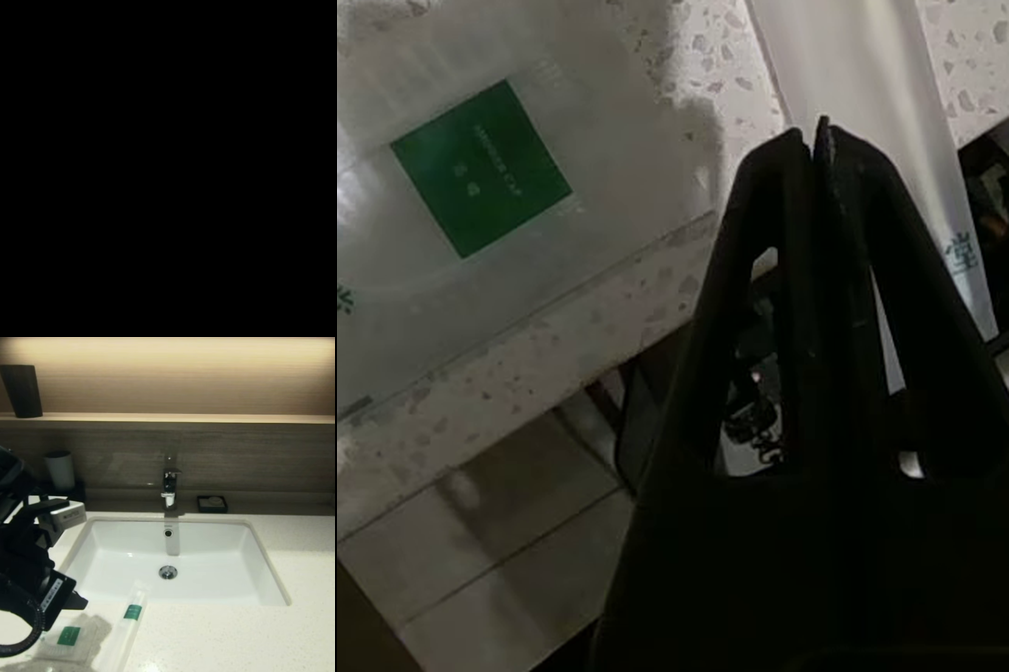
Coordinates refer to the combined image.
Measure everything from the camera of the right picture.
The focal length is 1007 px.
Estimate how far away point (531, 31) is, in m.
0.219
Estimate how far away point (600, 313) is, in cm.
23.2
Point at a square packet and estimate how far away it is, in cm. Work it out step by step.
Pixel: (451, 218)
Opposite edges: (363, 45), (524, 319)
Size in pixels = sqrt((524 - 363)^2 + (319 - 45)^2) = 318 px
Actual size ≈ 6.9 cm
Depth = focal length * actual size / size in pixels = 1007 * 6.9 / 318 = 21.9 cm
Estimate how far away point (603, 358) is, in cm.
23.4
